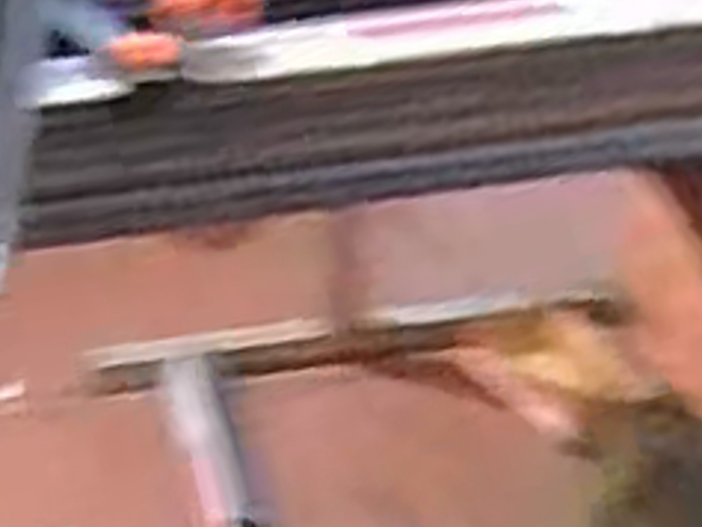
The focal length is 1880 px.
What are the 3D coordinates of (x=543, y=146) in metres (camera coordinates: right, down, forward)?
(0.102, -0.063, 1.023)

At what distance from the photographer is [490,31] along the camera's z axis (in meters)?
1.008

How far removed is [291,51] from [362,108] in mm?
47

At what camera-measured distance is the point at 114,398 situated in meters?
1.844

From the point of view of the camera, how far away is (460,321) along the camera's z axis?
7.339ft

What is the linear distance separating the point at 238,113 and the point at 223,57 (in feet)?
0.100

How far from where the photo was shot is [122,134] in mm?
966

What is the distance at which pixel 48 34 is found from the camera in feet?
3.236

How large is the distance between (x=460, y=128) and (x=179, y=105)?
15.4 cm

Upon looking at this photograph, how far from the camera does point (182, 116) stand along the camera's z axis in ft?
3.166

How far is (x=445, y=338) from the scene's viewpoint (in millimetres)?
2240

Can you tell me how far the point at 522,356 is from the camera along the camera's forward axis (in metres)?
2.243

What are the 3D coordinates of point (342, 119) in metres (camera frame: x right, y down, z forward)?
(-0.005, -0.075, 0.987)

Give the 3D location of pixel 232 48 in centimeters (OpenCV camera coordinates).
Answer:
(-6.1, -11.1, 97.1)

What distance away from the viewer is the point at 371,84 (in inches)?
38.65

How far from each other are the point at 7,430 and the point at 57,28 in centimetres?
92.7

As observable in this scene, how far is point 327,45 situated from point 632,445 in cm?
109.2
